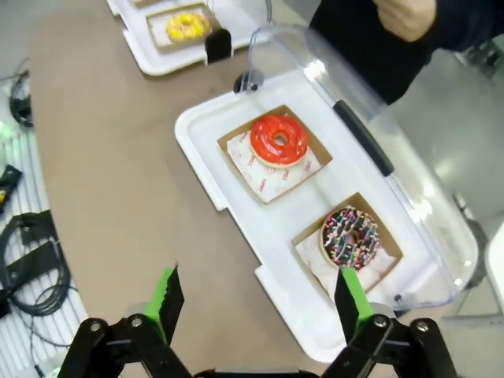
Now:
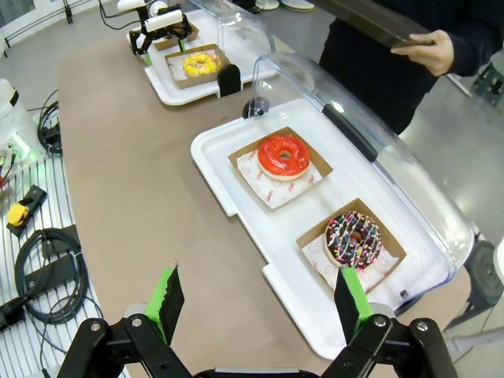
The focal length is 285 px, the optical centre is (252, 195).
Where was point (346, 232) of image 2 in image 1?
[344, 232]
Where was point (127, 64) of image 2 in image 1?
[104, 25]
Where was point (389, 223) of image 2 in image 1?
[388, 220]
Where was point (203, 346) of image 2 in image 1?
[195, 349]
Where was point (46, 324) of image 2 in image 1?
[33, 317]
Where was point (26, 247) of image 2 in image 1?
[5, 235]
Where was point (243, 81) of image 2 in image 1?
[234, 47]
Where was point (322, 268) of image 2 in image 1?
[316, 268]
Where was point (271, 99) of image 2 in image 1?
[266, 72]
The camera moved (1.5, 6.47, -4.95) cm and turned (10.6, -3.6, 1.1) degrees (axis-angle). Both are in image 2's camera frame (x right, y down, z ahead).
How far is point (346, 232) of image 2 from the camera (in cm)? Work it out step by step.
Match in image 1: (344, 232)
Lens distortion: small
Corrected for the turn = (344, 232) rotated by (-10.6, 3.6, -1.1) degrees = (370, 287)
Shift in y = 287 - 232 = 55 px
Pixels from centre = 287 - 195 = 92 px
Depth = (focal length × move down - pixels from centre × move ahead) / shift = (285 × 6.47 - 92 × (-4.95)) / 55 = (1843.95 - (-455.4)) / 55 = 2299.35 / 55 = 41.8 cm
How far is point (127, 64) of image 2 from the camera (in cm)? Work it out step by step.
Match in image 1: (104, 25)
Lens distortion: too large to triangulate
Depth ≈ 69.1 cm
